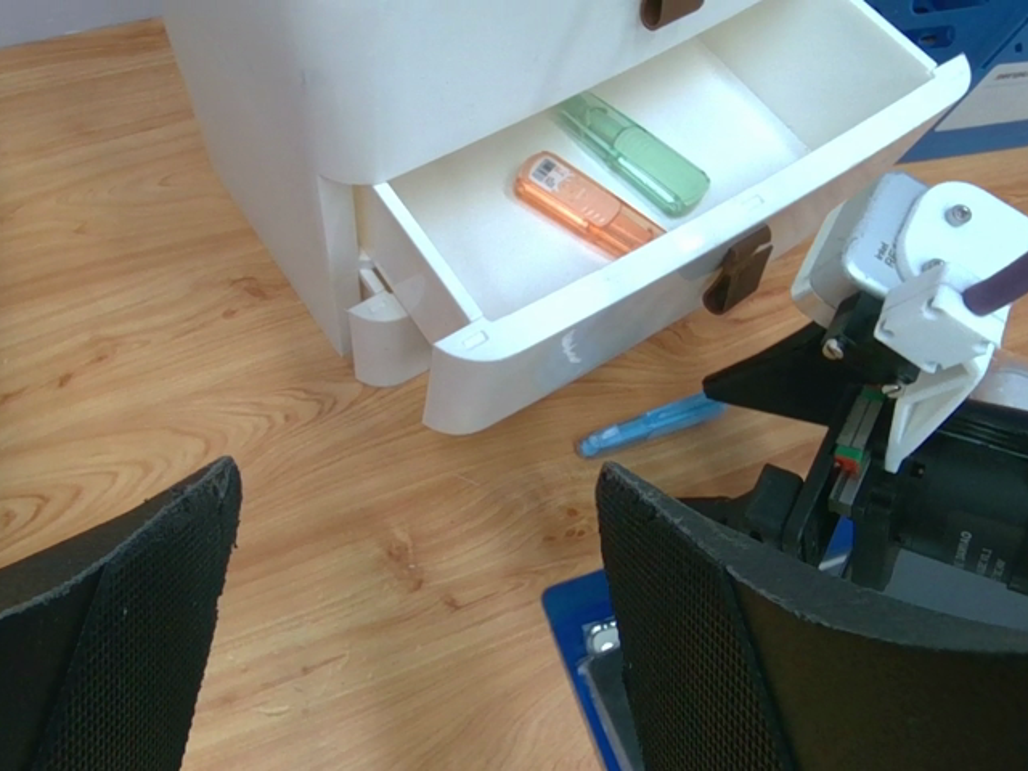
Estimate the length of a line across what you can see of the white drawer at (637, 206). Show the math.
Real size ≈ 25.7 cm
Edges: (409, 312), (959, 59)
Apparent size = √((959 − 409)² + (312 − 59)²) = 605 px
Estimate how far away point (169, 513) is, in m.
0.110
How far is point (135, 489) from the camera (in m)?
0.356
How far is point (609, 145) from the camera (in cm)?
33.2
